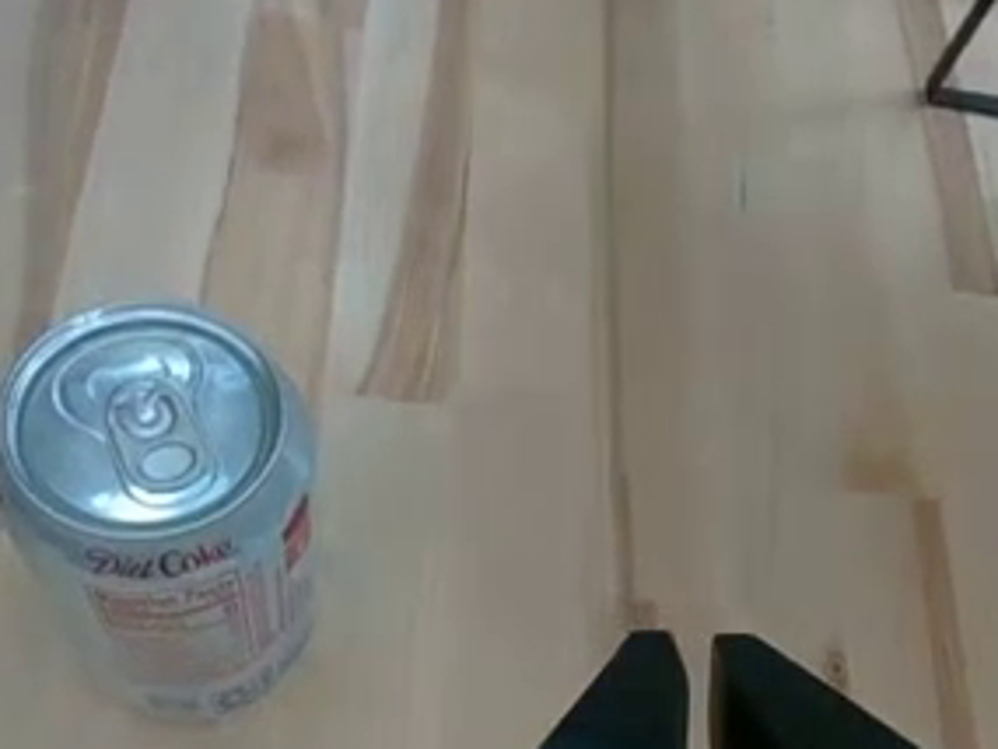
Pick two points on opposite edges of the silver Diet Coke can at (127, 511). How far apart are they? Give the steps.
Real size ≈ 5.7 cm
Opposite edges: (5, 511), (309, 511)
Size in pixels = 309 - 5 = 304 px
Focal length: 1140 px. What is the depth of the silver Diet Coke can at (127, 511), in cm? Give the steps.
Depth = focal length * real size / size in pixels = 1140 * 5.7 / 304 = 21.4 cm
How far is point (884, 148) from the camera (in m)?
0.48
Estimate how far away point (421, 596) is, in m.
0.35
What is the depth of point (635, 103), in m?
0.46
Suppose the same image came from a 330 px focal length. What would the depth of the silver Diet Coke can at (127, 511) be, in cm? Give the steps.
Depth = focal length * real size / size in pixels = 330 * 5.7 / 304 = 6.2 cm
